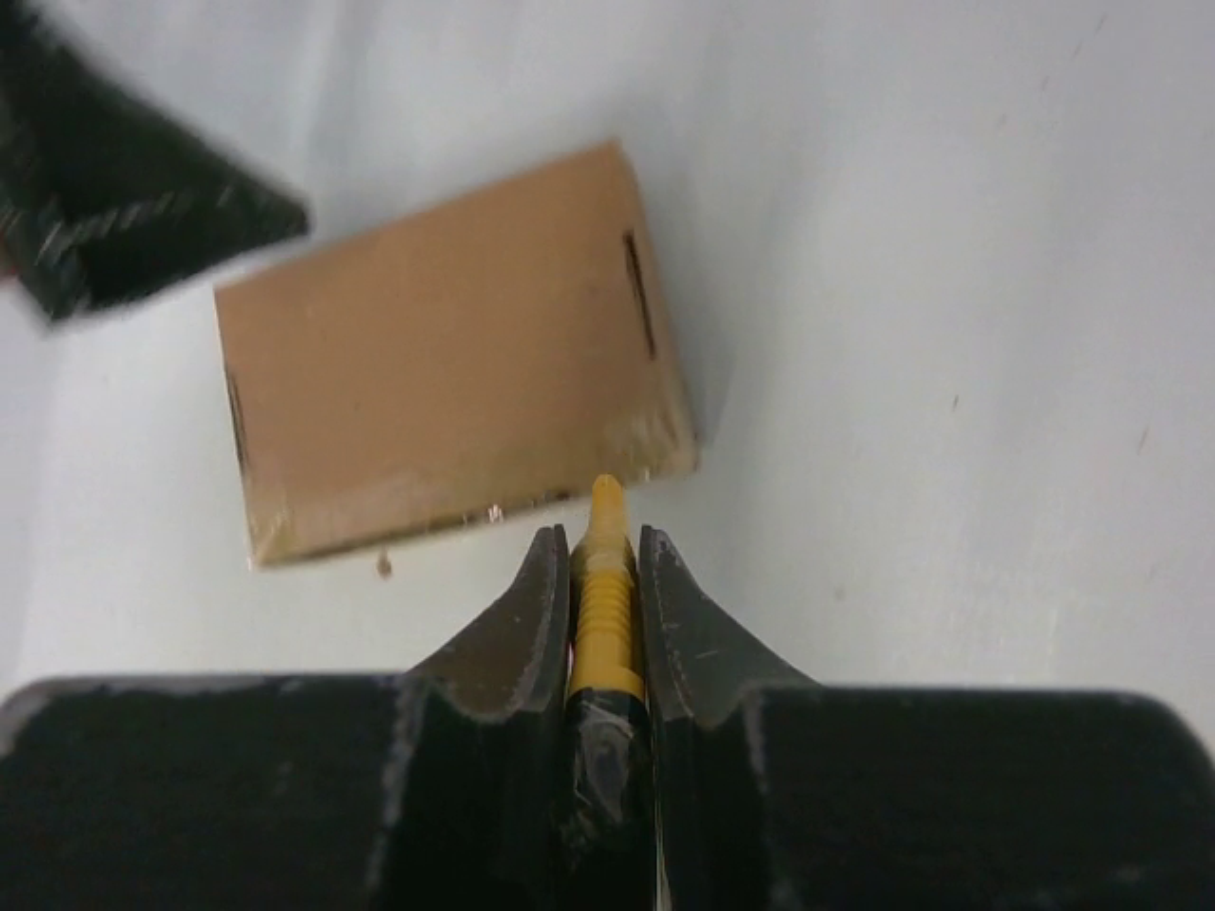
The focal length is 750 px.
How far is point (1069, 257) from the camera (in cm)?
27.4
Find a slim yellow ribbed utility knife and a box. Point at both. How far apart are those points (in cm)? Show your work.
Slim yellow ribbed utility knife: at (604, 610), depth ~ 11.0 cm
Box: at (445, 353), depth ~ 31.0 cm
Gap across the image ~ 9.3 cm
Depth gap = 31.0 - 11.0 = 20.0 cm
Distance = sqrt(gap across the image**2 + depth gap**2) = sqrt(9.3**2 + 20.0**2) = 22.1 cm
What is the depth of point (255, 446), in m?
0.334
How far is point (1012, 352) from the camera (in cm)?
27.8
